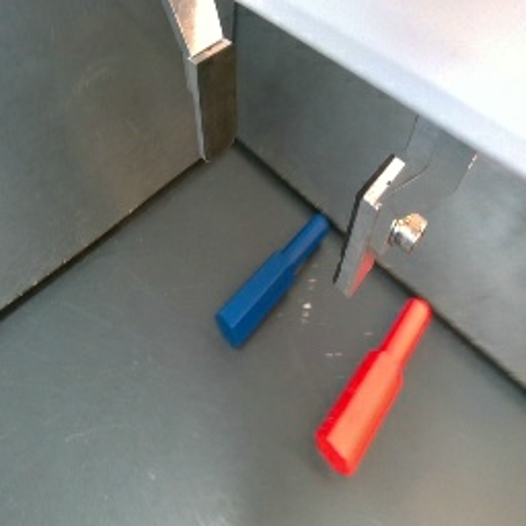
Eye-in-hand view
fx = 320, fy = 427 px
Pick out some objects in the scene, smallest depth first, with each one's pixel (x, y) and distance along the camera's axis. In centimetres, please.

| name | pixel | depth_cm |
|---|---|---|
| red plastic peg | [348, 430] | 17.0 |
| blue plastic peg | [243, 313] | 20.0 |

